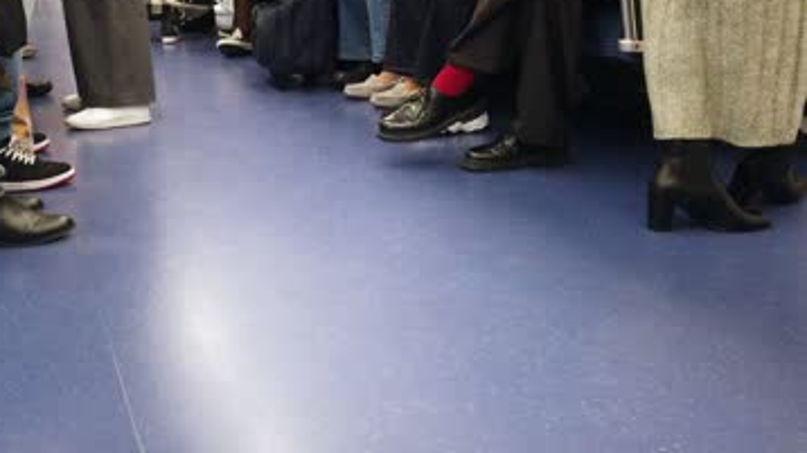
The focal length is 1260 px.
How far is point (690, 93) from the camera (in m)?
2.518
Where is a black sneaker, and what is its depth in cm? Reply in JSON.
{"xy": [25, 167], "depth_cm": 305.1}
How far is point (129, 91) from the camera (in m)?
3.214
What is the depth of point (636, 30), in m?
2.588
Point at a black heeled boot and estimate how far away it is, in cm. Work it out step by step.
Position in the image: (695, 192)
Opposite edges: (661, 165), (756, 231)
Span in pixels = √((756 - 661)² + (231 - 165)²) = 116 px
True span ≈ 23.3 cm
Distance = focal length × true span / span in pixels = 1260 × 23.3 / 116 = 253.1 cm
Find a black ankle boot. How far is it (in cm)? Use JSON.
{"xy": [5, 226], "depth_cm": 263.6}
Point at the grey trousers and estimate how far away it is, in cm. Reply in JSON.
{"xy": [107, 16], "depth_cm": 314.4}
